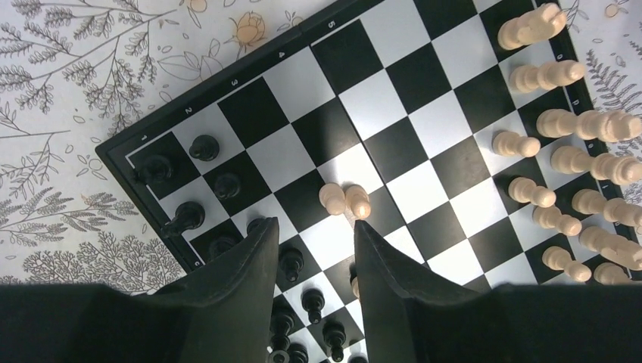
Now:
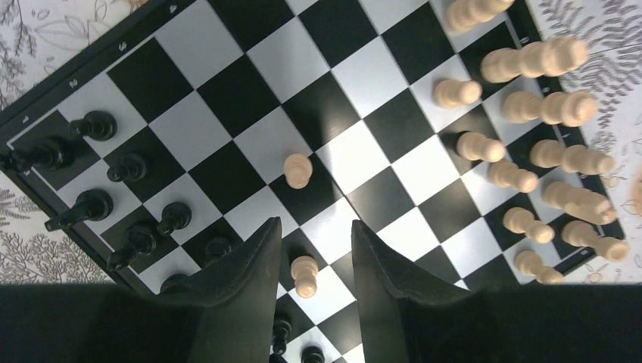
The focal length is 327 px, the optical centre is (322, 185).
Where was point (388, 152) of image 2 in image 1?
[448, 189]
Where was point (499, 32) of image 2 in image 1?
[556, 95]
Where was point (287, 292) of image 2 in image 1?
[344, 305]
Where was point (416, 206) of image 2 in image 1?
[467, 238]
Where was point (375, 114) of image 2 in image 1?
[441, 156]
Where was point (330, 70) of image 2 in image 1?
[407, 116]
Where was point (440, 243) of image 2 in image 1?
[484, 273]
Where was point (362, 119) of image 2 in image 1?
[429, 159]
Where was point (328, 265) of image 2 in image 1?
hidden
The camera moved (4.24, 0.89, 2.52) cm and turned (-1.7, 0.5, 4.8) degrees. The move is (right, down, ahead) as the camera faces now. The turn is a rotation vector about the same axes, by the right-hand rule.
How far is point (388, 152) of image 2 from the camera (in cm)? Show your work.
Match in image 1: (448, 189)
Lens distortion: small
With the camera's turn undone = (448, 189) rotated by (1.7, -0.5, -4.8) degrees = (444, 169)
Disparity in x = 444 - 388 = 56 px
Pixels from centre = 444 - 322 = 122 px
Depth = (focal length * move right - pixels from centre * move ahead) / disparity = (327 * 4.24 - 122 * 2.52) / 56 = (1386.48 - 307.44) / 56 = 1079.04 / 56 = 19.3 cm
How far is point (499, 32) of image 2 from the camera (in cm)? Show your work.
Match in image 1: (556, 95)
Lens distortion: small
With the camera's turn undone = (556, 95) rotated by (1.7, -0.5, -4.8) degrees = (545, 66)
Disparity in x = 545 - 499 = 46 px
Pixels from centre = 545 - 322 = 223 px
Depth = (focal length * move right - pixels from centre * move ahead) / disparity = (327 * 4.24 - 223 * 2.52) / 46 = (1386.48 - 561.96) / 46 = 824.52 / 46 = 17.9 cm
